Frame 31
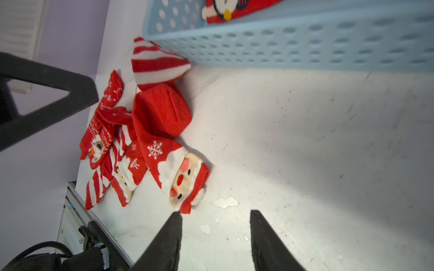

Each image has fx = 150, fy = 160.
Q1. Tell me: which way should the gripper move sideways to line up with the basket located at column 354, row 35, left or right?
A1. right

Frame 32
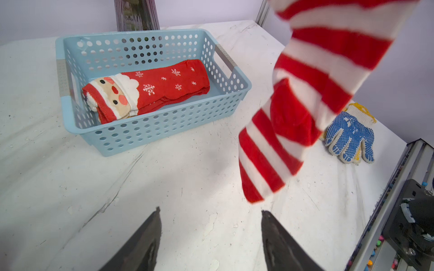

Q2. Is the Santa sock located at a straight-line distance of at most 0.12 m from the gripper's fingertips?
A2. no

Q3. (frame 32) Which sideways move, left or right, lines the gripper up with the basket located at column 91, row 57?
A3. left

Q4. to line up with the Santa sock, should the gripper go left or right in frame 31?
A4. left

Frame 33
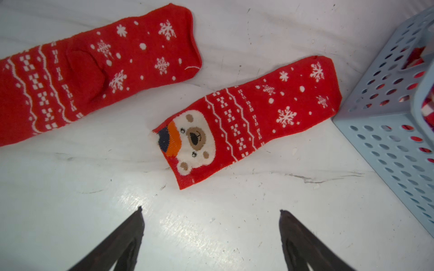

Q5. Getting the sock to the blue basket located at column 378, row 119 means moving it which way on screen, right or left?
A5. right

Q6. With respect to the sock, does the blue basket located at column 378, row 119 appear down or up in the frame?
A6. down

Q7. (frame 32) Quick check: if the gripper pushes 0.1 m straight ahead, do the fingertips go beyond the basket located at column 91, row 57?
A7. no

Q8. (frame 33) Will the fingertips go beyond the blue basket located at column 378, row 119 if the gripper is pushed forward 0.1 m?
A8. yes

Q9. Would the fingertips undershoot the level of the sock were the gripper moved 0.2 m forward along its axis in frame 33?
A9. no

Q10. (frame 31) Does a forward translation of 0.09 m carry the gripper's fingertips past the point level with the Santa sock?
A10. no

